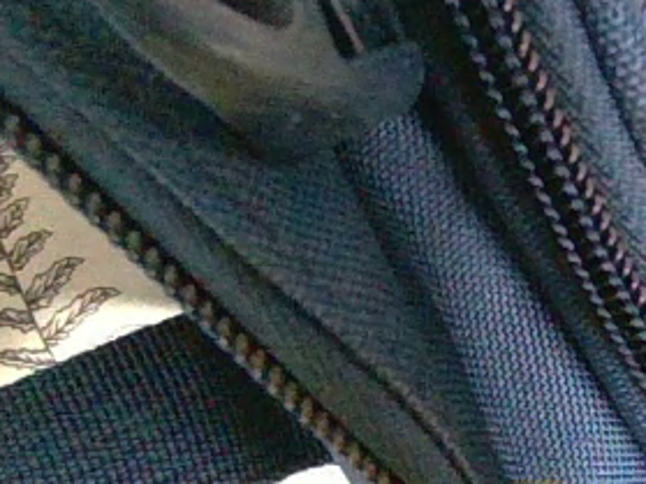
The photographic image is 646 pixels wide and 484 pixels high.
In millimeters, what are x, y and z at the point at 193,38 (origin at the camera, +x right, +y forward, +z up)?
(-9, 67, 15)

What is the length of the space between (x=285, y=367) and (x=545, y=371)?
1.43 inches

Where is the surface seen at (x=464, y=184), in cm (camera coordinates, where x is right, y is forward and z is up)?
(1.5, 9.2, 0.6)

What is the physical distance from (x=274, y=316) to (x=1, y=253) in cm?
6.8

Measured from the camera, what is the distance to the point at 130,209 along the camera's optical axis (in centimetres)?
7.1

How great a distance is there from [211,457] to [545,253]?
1.79 inches

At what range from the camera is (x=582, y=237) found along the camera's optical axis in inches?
3.43

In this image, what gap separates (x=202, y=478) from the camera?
0.108 metres

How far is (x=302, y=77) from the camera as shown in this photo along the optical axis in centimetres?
7.2

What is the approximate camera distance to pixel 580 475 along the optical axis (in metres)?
0.100

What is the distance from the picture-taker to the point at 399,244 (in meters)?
0.093

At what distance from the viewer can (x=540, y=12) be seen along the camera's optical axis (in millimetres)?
78

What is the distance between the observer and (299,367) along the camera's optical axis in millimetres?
74

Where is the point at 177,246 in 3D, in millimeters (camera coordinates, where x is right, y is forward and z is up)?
(-11, 71, 0)

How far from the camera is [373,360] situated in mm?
76
